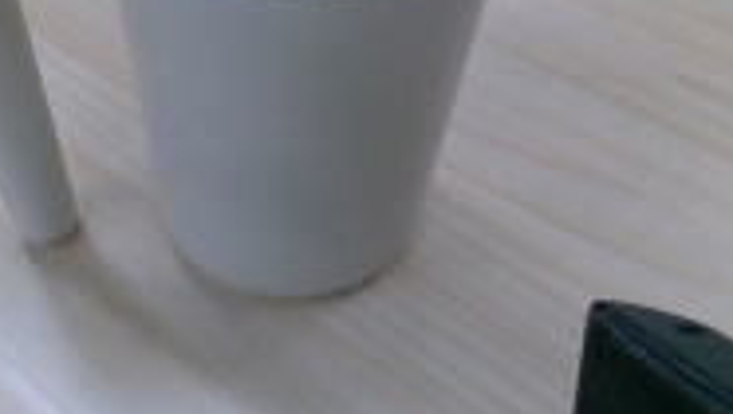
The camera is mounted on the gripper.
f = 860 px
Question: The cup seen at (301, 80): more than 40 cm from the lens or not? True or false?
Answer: False

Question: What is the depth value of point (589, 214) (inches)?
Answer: It's 9.6 in away.

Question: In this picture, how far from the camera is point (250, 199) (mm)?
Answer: The camera is 186 mm from point (250, 199).

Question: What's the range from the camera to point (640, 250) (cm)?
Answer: Somewhere near 23.7 cm.

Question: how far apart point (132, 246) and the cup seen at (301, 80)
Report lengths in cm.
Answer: My estimate is 8.9 cm.

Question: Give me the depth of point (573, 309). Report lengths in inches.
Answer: That's 8.8 in.

